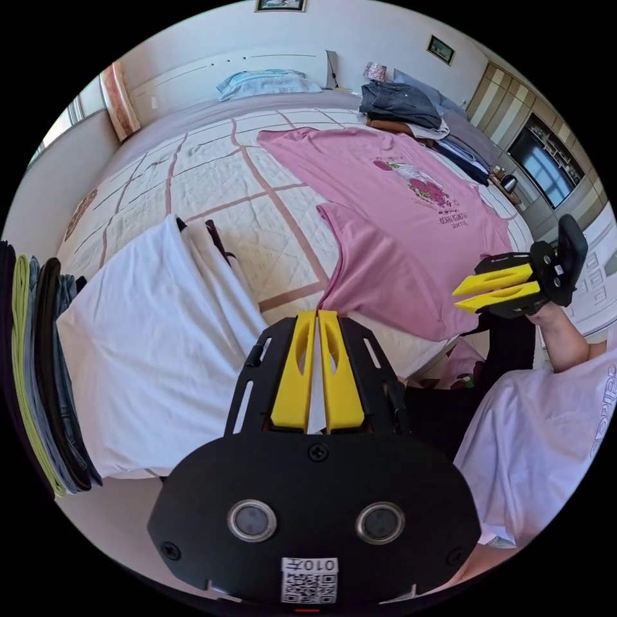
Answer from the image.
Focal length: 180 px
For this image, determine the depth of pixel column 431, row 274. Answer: It's 252 millimetres away.
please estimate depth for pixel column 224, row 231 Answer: I'd estimate 245 millimetres.
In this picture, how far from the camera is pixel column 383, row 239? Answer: Looks like 252 millimetres.
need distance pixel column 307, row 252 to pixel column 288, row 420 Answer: My estimate is 216 millimetres.
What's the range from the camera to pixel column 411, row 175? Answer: The camera is 340 millimetres from pixel column 411, row 175.
